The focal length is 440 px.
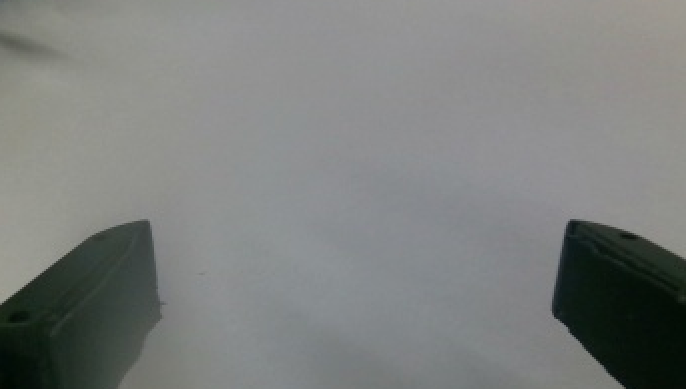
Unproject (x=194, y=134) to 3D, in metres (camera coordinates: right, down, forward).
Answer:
(-0.070, -0.028, 0.201)

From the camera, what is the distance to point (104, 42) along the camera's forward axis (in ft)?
0.87

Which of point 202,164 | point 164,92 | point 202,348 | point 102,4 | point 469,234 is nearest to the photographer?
point 202,348

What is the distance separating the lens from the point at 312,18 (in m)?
0.27

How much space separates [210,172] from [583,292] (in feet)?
0.48

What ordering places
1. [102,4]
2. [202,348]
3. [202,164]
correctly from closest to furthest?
[202,348] < [202,164] < [102,4]

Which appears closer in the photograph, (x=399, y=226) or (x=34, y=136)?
(x=399, y=226)

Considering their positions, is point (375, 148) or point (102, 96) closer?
point (375, 148)

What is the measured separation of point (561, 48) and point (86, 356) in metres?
0.25

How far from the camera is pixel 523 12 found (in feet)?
0.84

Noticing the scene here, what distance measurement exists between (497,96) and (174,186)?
151mm

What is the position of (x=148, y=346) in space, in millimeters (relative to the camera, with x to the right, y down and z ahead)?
(-62, 49, 133)

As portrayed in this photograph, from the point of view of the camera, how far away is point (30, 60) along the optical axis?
258mm

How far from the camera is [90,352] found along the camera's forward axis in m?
0.06

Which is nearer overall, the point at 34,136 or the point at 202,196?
the point at 202,196

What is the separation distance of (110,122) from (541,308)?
206 mm

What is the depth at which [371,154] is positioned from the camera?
0.19 m

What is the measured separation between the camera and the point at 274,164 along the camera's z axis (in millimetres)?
185

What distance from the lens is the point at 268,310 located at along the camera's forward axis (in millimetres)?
140

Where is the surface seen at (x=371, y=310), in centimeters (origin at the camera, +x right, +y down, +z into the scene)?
(0.9, 3.7, 13.9)

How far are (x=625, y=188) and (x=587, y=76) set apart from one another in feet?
0.23

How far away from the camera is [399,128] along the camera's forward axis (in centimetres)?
19.6

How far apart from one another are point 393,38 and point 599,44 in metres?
0.10
